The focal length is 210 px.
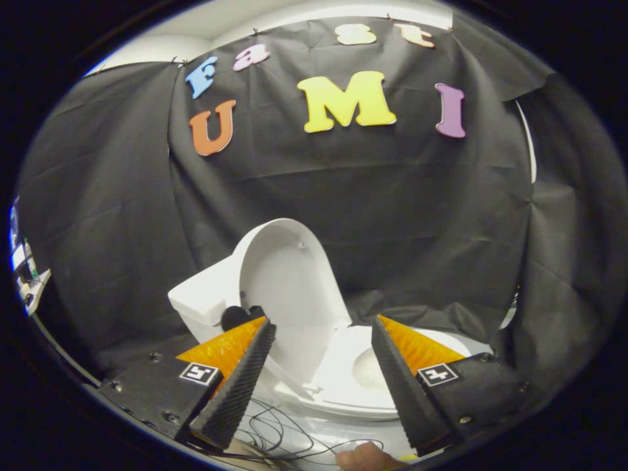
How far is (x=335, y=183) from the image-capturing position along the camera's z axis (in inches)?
36.66

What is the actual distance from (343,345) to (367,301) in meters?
0.72

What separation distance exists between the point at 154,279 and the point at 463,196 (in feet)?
5.61

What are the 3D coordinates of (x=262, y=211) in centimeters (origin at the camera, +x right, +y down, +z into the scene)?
(-26.7, -14.2, 106.9)

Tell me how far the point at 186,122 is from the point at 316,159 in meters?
0.84

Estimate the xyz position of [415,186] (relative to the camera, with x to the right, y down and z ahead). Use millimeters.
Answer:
(456, -257, 857)

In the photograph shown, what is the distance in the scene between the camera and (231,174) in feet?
3.29

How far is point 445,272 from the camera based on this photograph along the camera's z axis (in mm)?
978

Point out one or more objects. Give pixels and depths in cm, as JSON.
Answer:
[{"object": "tank", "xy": [199, 301], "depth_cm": 28.4}, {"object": "toilet lid", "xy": [287, 275], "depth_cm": 47.4}, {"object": "seat", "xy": [346, 379], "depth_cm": 39.5}]

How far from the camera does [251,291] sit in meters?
0.34

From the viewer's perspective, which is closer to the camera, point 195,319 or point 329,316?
point 195,319

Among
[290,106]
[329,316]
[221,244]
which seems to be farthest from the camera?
[221,244]

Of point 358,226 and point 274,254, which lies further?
point 358,226

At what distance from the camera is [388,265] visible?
3.501 ft

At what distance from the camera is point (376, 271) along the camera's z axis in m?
1.10

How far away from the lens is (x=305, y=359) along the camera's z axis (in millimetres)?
412

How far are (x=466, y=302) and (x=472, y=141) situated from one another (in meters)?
0.99

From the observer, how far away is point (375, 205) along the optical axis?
94.3cm
